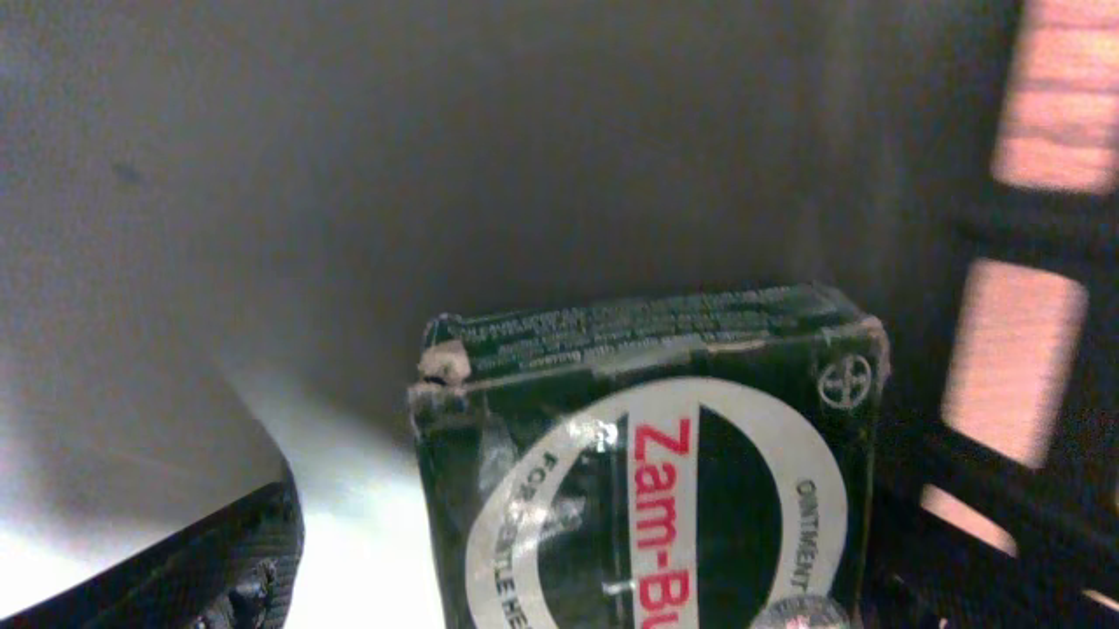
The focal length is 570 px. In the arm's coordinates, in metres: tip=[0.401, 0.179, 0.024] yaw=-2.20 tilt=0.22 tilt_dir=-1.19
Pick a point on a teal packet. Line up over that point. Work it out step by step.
Teal packet: at (642, 427)
Going straight down, the gripper lands at: (557, 516)
Offset right in the image ≈ 0.011 m
Offset up in the image ≈ 0.023 m
Image right, in the arm's axes = (cos(yaw), sin(yaw)) = (cos(-2.20), sin(-2.20)) = (-0.589, -0.808)
Image up, in the arm's axes = (-sin(yaw), cos(yaw)) = (0.808, -0.589)
Move = offset right × image right + offset up × image up = 0.011 × (-0.589, -0.808) + 0.023 × (0.808, -0.589) = (0.012, -0.022) m
Goal = tip + move = (0.401, 0.179) + (0.012, -0.022) = (0.413, 0.157) m
Length of the move = √(0.012² + (-0.022)²) = 0.025 m
Already lined up (within 0.02 m)? 0.025 ≥ 0.02, so no
